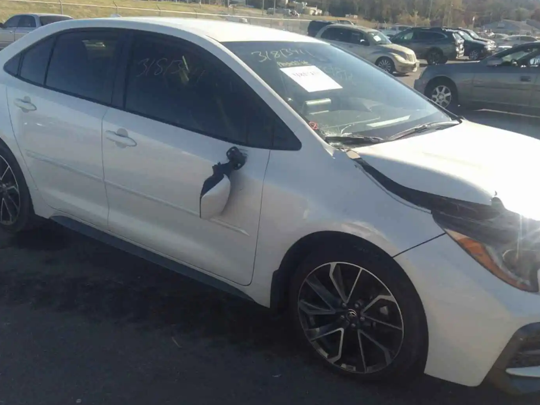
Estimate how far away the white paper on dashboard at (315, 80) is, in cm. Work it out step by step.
Edge pixels: (280, 68), (342, 88)
Actual size ≈ 40.2 cm
Size in the image = sqrt((342 - 280)^2 + (88 - 68)^2) = 65 px
Focal length ≈ 570 px
Distance = focal length * actual size / size in the image = 570 * 40.2 / 65 = 352.5 cm
